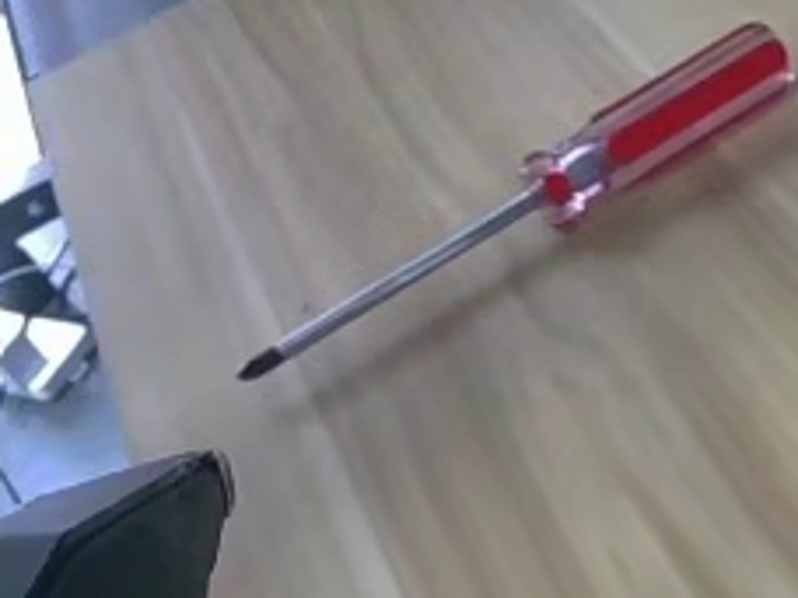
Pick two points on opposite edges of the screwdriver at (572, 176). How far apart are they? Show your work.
Actual size ≈ 18.2 cm
Endpoints: (244, 378), (786, 45)
Size in the image = sqrt((786 - 244)^2 + (378 - 45)^2) = 636 px
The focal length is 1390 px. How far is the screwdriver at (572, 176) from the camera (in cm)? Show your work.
Distance = focal length * actual size / size in the image = 1390 * 18.2 / 636 = 39.8 cm
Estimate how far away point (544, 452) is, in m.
0.347
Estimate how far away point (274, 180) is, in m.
0.462
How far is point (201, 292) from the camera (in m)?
0.432
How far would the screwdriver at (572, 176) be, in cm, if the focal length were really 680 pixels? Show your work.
Distance = focal length * actual size / size in the image = 680 * 18.2 / 636 = 19.5 cm
